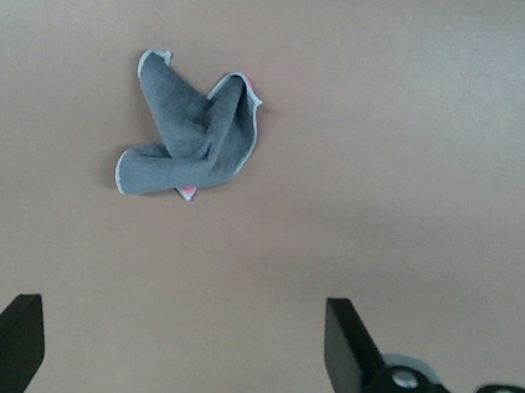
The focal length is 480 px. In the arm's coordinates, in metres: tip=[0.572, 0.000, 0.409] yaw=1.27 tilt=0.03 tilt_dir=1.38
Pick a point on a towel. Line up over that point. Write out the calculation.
Towel: pixel (189, 138)
Going straight down, the gripper lands at: (198, 152)
Offset right in the picture ~ -0.010 m
Offset up in the picture ~ 0.014 m
Picture right, in the arm's axes = (cos(yaw), sin(yaw)) = (cos(1.27), sin(1.27)) = (0.296, 0.955)
Picture up, in the arm's axes = (-sin(yaw), cos(yaw)) = (-0.955, 0.296)
Move = offset right * picture right + offset up * picture up = -0.010 * (0.296, 0.955) + 0.014 * (-0.955, 0.296) = (-0.016, -0.005) m
New position = tip + move = (0.572, 0.000) + (-0.016, -0.005) = (0.556, -0.005) m
Length of the move = sqrt((-0.016)**2 + (-0.005)**2) = 0.017 m
Lined up already (within 0.02 m)? 0.017 < 0.02, so yes
